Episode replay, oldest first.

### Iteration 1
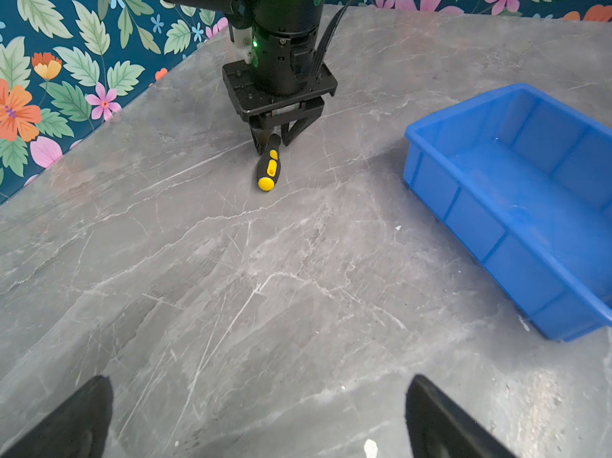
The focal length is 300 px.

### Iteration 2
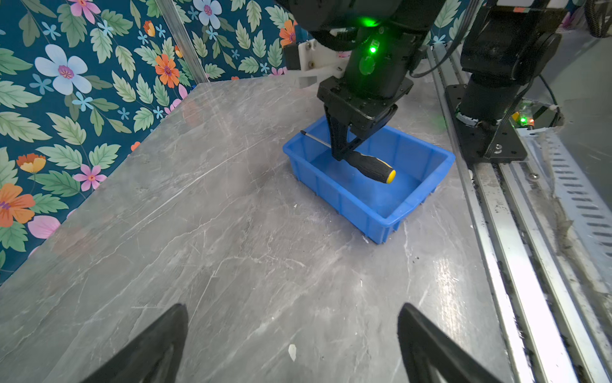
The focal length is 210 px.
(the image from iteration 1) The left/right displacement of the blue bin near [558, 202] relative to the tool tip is 28.0 centimetres to the right.
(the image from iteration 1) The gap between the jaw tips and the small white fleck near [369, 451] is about 15.8 centimetres.
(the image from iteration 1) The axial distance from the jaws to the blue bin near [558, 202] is 19.2 centimetres.
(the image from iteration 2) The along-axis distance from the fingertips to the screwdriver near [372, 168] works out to 17.9 centimetres.
